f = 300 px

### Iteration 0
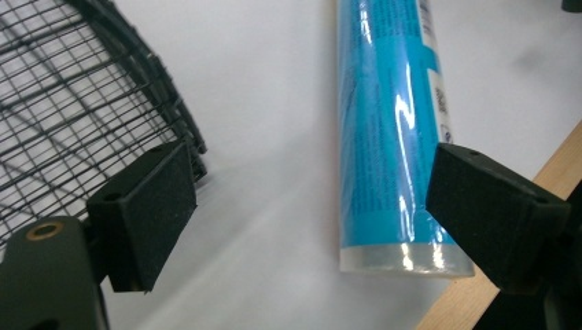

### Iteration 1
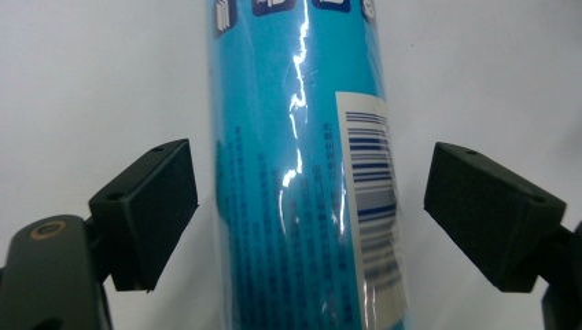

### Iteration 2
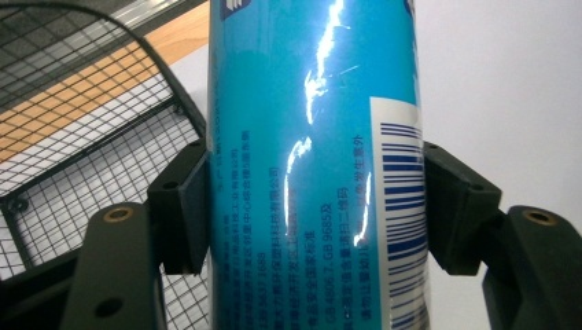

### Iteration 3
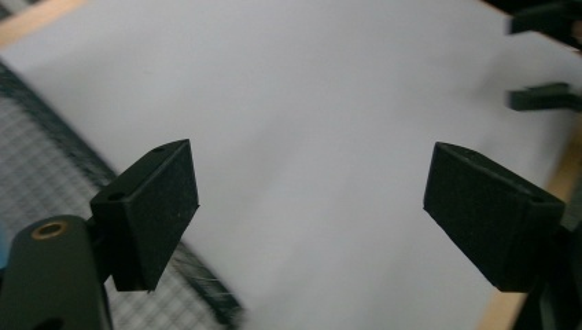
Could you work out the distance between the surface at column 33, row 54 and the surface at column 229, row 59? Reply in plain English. Somewhere around 20.1 cm.
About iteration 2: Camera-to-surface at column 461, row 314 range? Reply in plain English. The surface at column 461, row 314 sits about 27.2 cm away.
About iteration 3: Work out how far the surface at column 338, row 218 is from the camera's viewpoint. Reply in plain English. About 25.5 cm from the camera.
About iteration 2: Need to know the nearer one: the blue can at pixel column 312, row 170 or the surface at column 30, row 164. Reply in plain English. The blue can at pixel column 312, row 170, I think.
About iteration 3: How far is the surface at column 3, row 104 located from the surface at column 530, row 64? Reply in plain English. I'd say 55.0 cm.
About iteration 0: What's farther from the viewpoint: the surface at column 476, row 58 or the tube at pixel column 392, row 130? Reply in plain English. The surface at column 476, row 58 lies farther out.
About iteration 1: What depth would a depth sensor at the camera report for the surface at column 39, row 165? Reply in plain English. The camera is 12.8 cm from the surface at column 39, row 165.
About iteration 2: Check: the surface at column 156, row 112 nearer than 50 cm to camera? Yes
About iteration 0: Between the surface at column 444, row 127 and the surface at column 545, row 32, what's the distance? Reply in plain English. They're about 19.8 cm apart.
